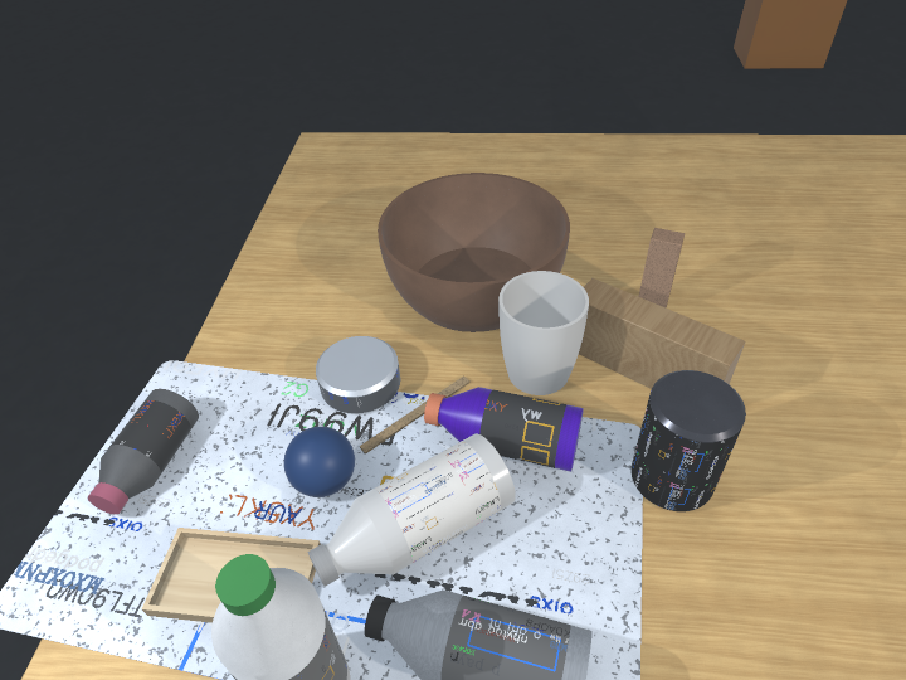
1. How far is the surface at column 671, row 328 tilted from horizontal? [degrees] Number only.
0
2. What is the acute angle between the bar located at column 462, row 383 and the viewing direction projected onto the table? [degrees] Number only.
52
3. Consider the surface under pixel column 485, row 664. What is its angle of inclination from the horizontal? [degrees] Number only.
36
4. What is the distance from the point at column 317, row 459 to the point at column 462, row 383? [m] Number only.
0.19
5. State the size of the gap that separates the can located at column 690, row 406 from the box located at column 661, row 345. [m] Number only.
0.05
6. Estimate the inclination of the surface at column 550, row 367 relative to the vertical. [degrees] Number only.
6
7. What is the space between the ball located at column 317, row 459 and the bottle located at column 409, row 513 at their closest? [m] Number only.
0.03
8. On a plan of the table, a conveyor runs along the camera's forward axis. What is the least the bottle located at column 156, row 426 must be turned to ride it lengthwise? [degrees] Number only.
17
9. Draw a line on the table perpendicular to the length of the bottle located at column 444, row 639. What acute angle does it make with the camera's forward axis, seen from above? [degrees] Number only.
17
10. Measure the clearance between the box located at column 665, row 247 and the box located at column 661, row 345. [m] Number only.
0.06
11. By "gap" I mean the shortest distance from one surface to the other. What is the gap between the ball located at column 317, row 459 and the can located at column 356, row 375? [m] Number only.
0.05
